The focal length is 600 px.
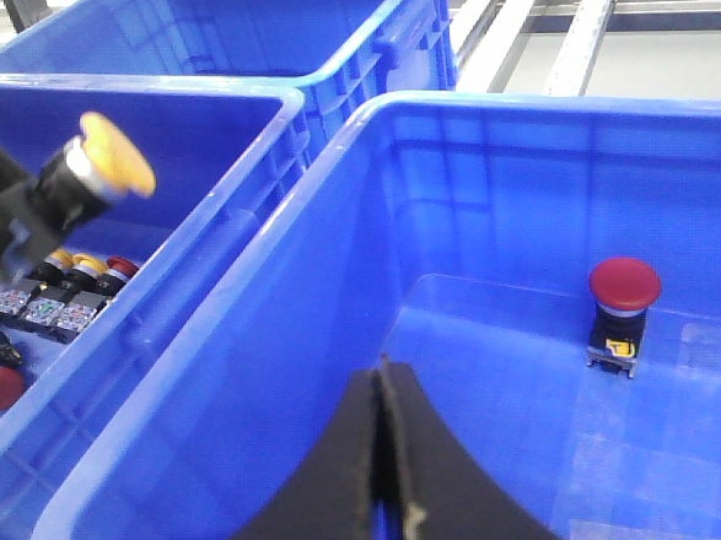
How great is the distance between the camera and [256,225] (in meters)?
0.36

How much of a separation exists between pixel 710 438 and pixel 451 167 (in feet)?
0.71

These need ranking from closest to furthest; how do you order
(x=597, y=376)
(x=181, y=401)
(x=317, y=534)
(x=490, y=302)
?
(x=317, y=534) < (x=181, y=401) < (x=597, y=376) < (x=490, y=302)

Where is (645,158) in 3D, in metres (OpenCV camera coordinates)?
(0.157, -0.061, 0.327)

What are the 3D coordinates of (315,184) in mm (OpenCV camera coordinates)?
(-25, -47, 330)

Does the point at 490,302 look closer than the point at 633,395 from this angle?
No

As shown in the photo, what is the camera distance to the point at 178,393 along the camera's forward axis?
25.2 cm

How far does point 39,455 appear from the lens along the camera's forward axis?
26.8 cm

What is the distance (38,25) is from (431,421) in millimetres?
723

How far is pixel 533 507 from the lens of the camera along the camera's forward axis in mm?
326

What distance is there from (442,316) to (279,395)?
16.2 centimetres

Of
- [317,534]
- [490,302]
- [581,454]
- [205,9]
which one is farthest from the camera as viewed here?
[205,9]

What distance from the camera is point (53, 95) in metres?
0.51

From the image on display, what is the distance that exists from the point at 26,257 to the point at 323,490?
251 millimetres

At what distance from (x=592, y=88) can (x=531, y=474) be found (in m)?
0.53

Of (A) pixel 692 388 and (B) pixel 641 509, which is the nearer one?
(B) pixel 641 509

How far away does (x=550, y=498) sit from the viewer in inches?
12.92

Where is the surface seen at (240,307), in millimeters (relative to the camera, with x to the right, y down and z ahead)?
(-56, 17, 282)

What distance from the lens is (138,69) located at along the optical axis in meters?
0.76

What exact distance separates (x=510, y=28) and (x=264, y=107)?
0.44m

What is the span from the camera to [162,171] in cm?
52.8

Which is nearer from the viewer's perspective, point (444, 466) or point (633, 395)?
point (444, 466)

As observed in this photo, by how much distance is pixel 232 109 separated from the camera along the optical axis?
0.43 metres
